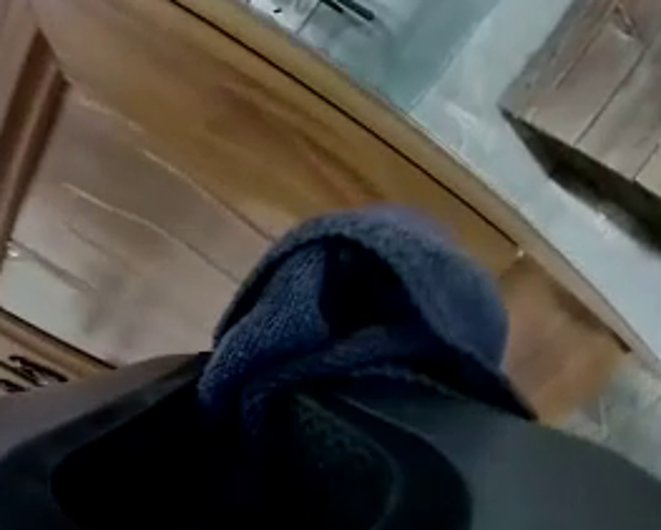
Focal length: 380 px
- Find the depth of the spot at pixel (177, 267). (in centimeters) Digits only.
= 18.6
- Which is farther from the spot the photo was taken from, the spot at pixel (317, 189) or the spot at pixel (272, 330)?
= spot at pixel (317, 189)
- distance from camera to the spot at pixel (240, 21)? (in centimeters) Digits only.
= 11.1
- Which of these two is further from the camera: the spot at pixel (255, 340), the spot at pixel (478, 249)?
= spot at pixel (478, 249)
